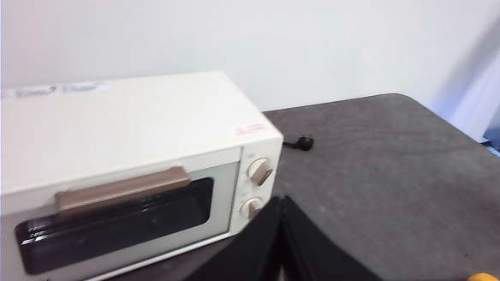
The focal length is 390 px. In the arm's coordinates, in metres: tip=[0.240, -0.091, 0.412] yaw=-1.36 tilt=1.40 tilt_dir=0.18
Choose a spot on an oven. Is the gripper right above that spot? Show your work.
Oven: at (129, 181)
Spot straight below the gripper: below the picture
Gap right in the picture ≈ -0.137 m
Gap up in the picture ≈ 0.250 m
Picture right, in the arm's axes = (cos(yaw), sin(yaw)) = (cos(-1.36), sin(-1.36)) = (0.209, -0.978)
Picture up, in the arm's axes = (-sin(yaw), cos(yaw)) = (0.978, 0.209)
Move = gap right × picture right + gap up × picture up = -0.137 × (0.209, -0.978) + 0.250 × (0.978, 0.209) = (0.216, 0.186) m
Target = tip + move = (0.240, -0.091) + (0.216, 0.186) = (0.456, 0.095) m
Distance to move = √(0.216² + 0.186²) = 0.285 m
Lined up (within 0.02 m)? 0.285 ≥ 0.02, so no
